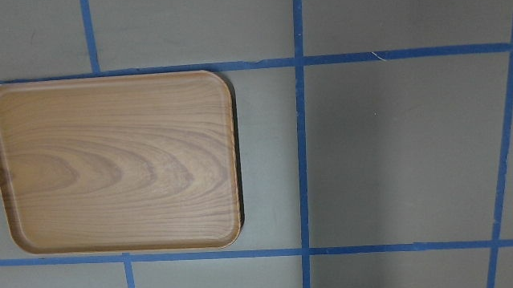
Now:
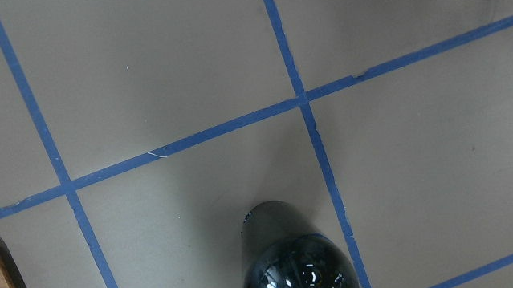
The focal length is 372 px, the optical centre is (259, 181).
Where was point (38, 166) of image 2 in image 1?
[283, 36]
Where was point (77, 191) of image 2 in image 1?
[305, 66]
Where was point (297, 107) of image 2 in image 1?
[507, 52]
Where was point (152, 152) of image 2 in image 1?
[376, 52]
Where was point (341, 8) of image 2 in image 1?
out of view
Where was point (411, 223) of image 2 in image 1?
out of view
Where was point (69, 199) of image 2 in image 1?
[296, 71]
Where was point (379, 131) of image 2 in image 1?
out of view
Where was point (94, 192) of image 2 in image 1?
[317, 71]
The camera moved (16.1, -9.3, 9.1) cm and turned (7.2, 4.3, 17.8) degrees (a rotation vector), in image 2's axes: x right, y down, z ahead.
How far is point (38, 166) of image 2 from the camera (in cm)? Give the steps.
Match in image 1: (283, 36)
Lens distortion: small
Without the rotation = (283, 36) rotated by (-7.2, -4.3, -17.8) degrees = (218, 91)
Parallax in x = 218 - 38 = 180 px
Pixels from centre = 218 - 259 = -41 px
Depth = (focal length * move right - pixels from centre * move ahead) / parallax = (372 * 16.1 - (-41) * 9.1) / 180 = (5989.2 - (-373.1)) / 180 = 6362.3 / 180 = 35.3 cm
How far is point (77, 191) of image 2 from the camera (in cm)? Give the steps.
Match in image 1: (305, 66)
Lens distortion: small
Without the rotation = (305, 66) rotated by (-7.2, -4.3, -17.8) degrees = (247, 111)
Parallax in x = 247 - 77 = 170 px
Pixels from centre = 247 - 259 = -12 px
Depth = (focal length * move right - pixels from centre * move ahead) / parallax = (372 * 16.1 - (-12) * 9.1) / 170 = (5989.2 - (-109.2)) / 170 = 6098.4 / 170 = 35.9 cm
